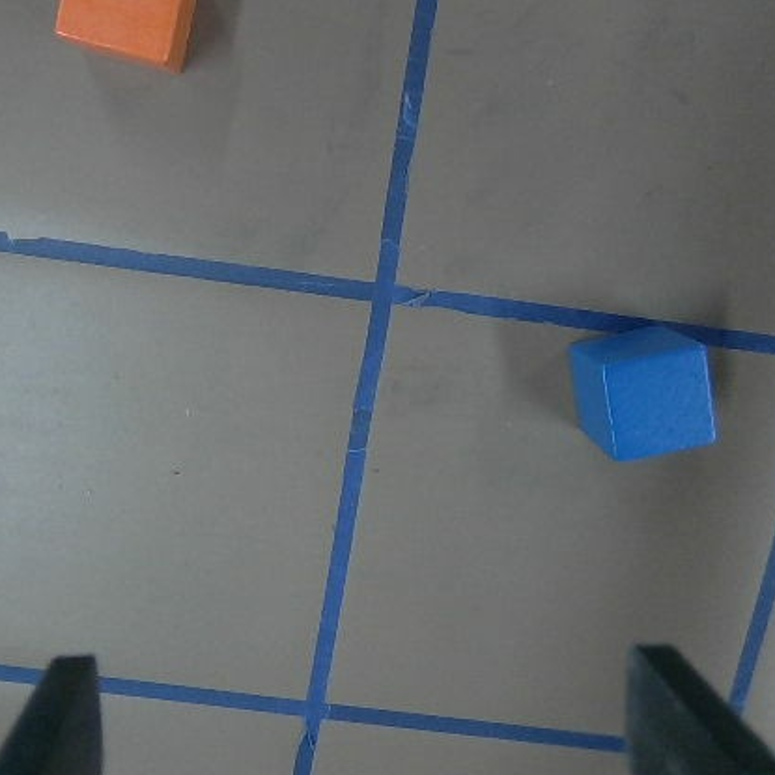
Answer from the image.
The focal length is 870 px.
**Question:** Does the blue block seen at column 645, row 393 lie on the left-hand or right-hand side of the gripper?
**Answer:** right

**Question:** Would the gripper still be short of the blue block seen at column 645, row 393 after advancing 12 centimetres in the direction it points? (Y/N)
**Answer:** Y

